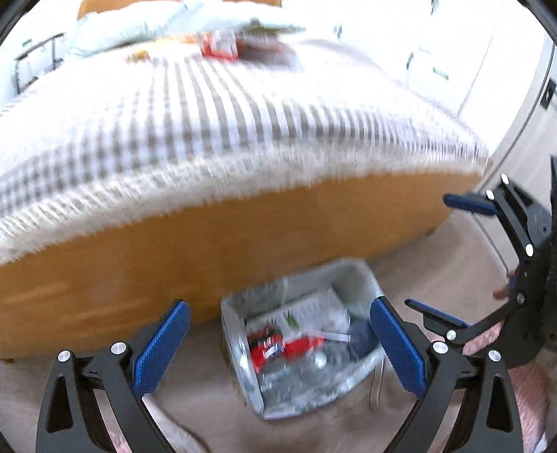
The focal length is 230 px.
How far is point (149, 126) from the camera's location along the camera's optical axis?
0.123m

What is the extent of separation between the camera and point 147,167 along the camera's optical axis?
0.126m

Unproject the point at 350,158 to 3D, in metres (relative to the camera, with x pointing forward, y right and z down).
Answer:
(0.197, 0.066, -0.064)

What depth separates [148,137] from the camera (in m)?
0.123

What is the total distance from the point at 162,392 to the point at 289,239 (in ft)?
1.423

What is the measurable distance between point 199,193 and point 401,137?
0.226m

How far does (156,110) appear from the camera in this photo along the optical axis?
12.9cm

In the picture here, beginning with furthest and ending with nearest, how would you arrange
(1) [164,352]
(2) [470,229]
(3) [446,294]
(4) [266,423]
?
(2) [470,229] → (3) [446,294] → (4) [266,423] → (1) [164,352]

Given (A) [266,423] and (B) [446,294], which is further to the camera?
(B) [446,294]

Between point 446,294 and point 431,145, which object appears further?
point 446,294

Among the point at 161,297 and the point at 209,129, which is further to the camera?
the point at 161,297

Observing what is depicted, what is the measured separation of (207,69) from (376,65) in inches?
33.24

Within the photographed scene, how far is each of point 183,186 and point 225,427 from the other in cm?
47.7

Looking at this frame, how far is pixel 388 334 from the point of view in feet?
0.279

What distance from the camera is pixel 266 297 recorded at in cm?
35.2

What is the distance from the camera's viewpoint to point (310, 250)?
31.1cm

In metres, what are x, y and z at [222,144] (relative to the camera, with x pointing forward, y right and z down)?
(0.143, -0.038, -0.055)

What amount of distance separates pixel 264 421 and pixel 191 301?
32.3 centimetres

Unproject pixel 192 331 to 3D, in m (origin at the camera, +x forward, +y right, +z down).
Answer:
(0.444, -0.194, 0.233)

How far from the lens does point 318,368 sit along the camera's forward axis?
351mm

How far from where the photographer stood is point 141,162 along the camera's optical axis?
12.4 cm

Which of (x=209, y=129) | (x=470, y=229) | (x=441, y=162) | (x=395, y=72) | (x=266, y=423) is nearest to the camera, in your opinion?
(x=209, y=129)

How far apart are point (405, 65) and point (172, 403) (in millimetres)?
1920
